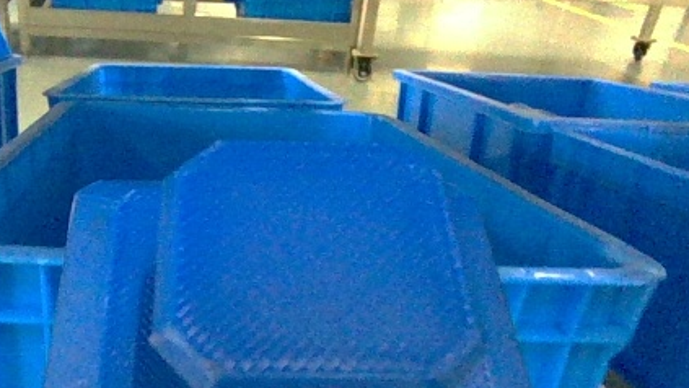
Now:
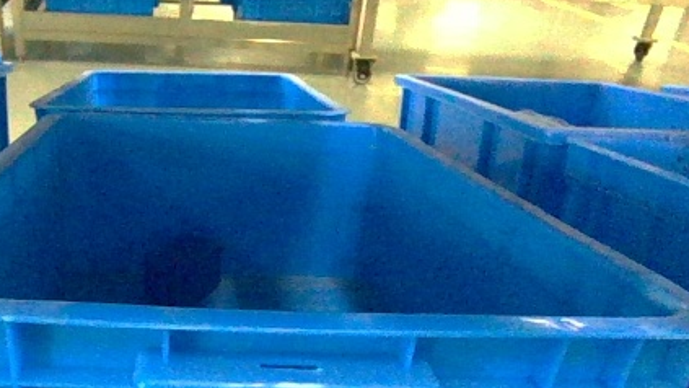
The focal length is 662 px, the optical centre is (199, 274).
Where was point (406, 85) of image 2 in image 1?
[403, 79]
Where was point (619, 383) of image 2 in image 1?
[573, 326]
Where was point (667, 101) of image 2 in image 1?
[655, 96]
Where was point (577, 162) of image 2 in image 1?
[561, 149]
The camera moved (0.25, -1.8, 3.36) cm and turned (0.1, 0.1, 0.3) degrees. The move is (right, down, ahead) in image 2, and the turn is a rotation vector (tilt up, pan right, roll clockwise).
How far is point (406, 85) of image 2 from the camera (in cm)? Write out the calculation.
In image 1: (403, 79)
Lens distortion: small
With the camera's turn undone = (403, 79) rotated by (-0.1, -0.1, -0.3) degrees = (401, 79)
Shift in y = 79 - 85 = -6 px, too small to triangulate
Depth by eye ≈ 99.0 cm
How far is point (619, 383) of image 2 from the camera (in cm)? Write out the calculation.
In image 1: (573, 326)
Lens distortion: small
With the camera's turn undone = (573, 326) rotated by (-0.1, -0.1, -0.3) degrees = (572, 325)
Shift in y = 325 - 383 = -58 px
Pixels from centre = 325 - 274 = 51 px
Depth = (focal length · move down - pixels from centre · move ahead) / shift = (662 · (-1.8) - 51 · 3.36) / (-58) = (-1191.6 - 171.36) / (-58) = -1362.96 / (-58) = 23.5 cm
